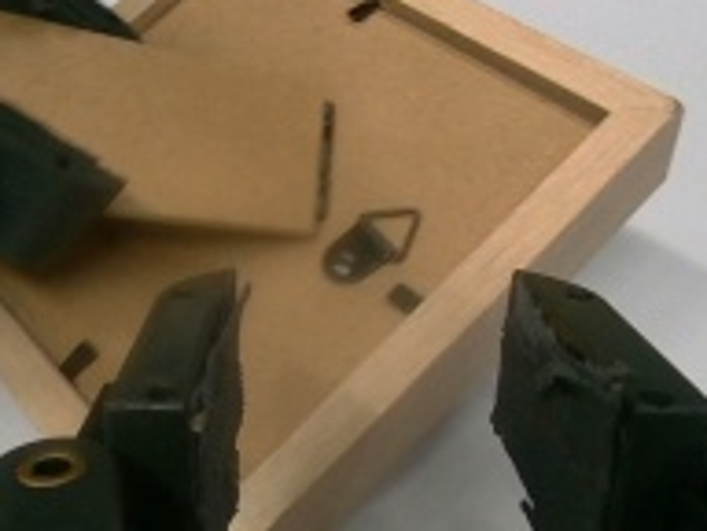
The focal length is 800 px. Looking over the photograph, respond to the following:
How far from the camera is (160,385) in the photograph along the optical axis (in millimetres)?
71

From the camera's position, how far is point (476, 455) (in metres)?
0.162

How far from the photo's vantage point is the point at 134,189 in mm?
143

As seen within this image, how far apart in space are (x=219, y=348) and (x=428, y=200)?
0.260 feet

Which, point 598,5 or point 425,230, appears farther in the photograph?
point 598,5

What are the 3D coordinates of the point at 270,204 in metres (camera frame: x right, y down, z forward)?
(-0.016, -0.011, 0.151)

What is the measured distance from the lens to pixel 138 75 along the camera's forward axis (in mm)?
152

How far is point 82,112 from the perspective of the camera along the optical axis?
0.145 metres

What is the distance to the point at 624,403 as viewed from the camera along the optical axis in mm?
73

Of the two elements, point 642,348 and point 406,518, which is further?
point 406,518

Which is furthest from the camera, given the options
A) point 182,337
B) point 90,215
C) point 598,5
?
point 598,5

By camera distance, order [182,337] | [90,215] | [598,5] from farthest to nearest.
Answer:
[598,5]
[90,215]
[182,337]

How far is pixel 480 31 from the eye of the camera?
0.166m

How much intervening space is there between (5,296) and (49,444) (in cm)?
9.3

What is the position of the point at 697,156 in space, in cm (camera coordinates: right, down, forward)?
(9.1, -2.8, 22.0)

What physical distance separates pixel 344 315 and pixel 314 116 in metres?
0.043

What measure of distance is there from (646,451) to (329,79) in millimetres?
119

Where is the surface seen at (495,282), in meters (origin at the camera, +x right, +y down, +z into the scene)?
(0.024, 0.003, 0.139)

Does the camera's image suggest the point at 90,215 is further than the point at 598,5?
No

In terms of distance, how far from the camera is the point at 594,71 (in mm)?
157

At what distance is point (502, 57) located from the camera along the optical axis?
0.533 ft

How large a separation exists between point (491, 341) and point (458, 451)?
0.097ft

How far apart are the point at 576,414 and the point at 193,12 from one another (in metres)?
0.144
